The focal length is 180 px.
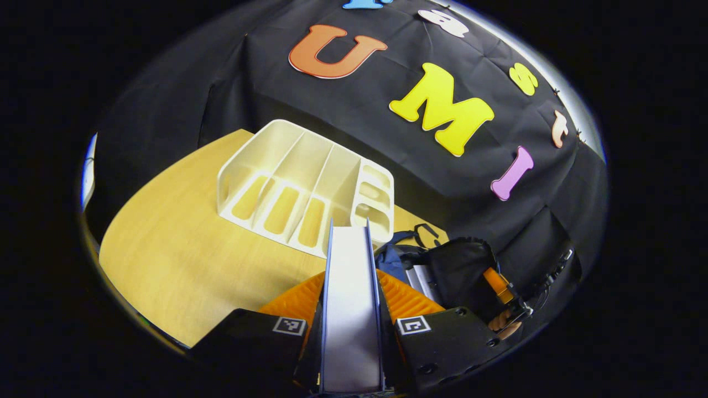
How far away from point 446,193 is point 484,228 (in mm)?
363

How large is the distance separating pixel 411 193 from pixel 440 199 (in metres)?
0.141

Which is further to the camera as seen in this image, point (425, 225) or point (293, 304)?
point (425, 225)

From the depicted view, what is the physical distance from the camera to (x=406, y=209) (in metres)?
0.764

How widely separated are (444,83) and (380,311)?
709 millimetres

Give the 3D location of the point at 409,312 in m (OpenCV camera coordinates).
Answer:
(0.034, 0.072, 0.080)

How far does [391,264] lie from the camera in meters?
0.437

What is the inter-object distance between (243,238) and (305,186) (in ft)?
0.816

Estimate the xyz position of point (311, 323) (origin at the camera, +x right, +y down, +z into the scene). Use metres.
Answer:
(-0.022, 0.074, 0.073)

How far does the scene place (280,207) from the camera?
416mm

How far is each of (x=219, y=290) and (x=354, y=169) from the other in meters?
0.429

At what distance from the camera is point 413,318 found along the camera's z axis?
66 mm

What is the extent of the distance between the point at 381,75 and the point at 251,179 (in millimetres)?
545

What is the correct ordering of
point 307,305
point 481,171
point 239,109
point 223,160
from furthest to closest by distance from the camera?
1. point 481,171
2. point 239,109
3. point 223,160
4. point 307,305

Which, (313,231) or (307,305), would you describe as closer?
(307,305)

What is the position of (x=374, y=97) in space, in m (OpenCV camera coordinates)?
(0.077, -0.397, 0.481)

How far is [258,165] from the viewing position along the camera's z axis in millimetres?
414

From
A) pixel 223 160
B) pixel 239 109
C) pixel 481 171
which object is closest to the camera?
pixel 223 160

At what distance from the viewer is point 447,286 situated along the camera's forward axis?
357 mm

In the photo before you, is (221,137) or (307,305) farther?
(221,137)

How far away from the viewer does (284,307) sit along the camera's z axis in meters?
0.087

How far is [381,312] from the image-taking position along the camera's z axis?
0.085 meters

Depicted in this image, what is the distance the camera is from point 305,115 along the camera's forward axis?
0.523m
